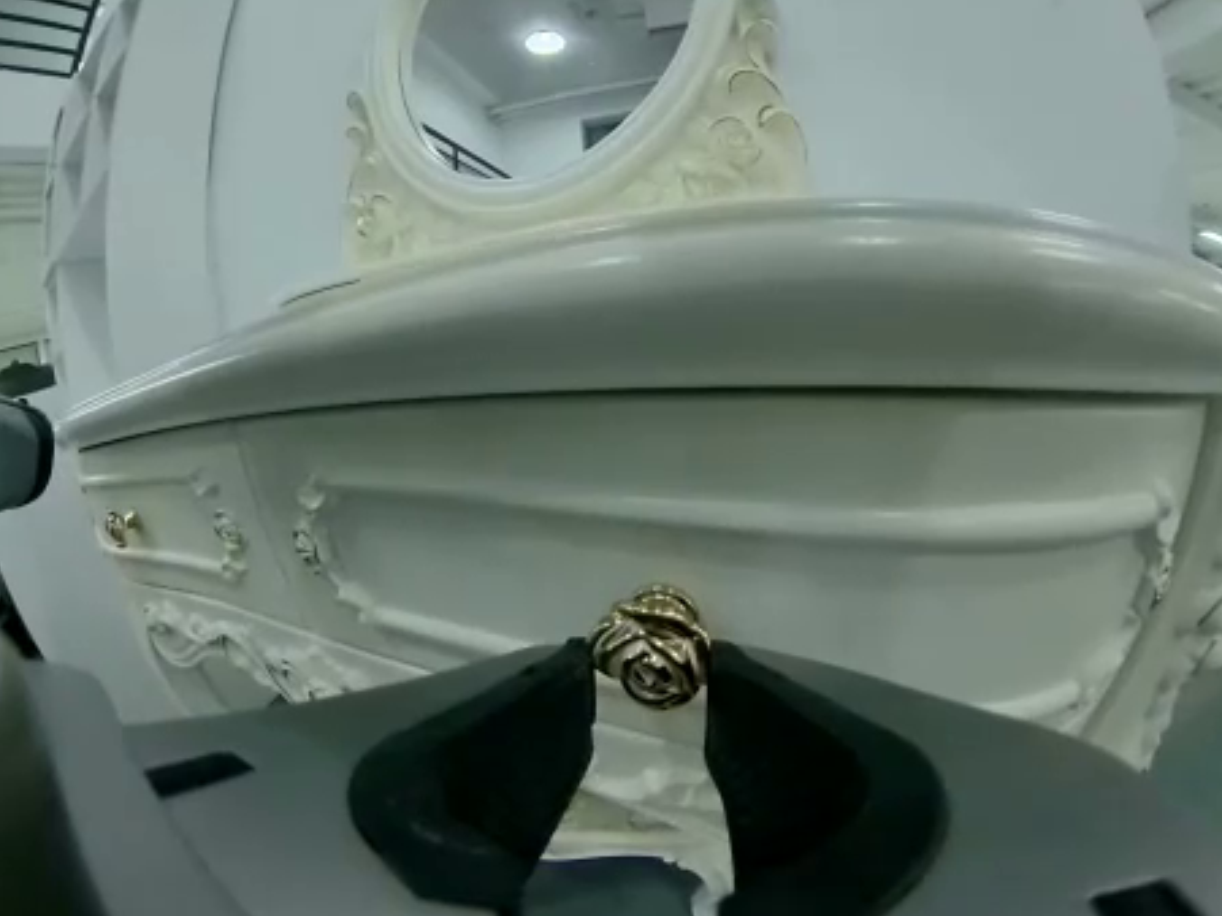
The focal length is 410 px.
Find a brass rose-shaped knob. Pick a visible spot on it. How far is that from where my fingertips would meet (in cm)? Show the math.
Where the fingertips would meet: pixel (623, 638), depth ≈ 10.7 cm
Brass rose-shaped knob: pixel (651, 640), depth ≈ 9.8 cm
Ahead = object depth - fingertip depth = 9.8 - 10.7 = -0.9 cm
Right of the fingertips ≈ 0.8 cm
Down from the fingertips ≈ -0.4 cm
Distance = √(ahead² + right² + down²) = √((-0.9)² + 0.8² + (-0.4)²) = 1.3 cm
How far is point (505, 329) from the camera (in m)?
0.088
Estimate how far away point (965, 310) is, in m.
0.061
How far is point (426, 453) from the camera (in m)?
0.109
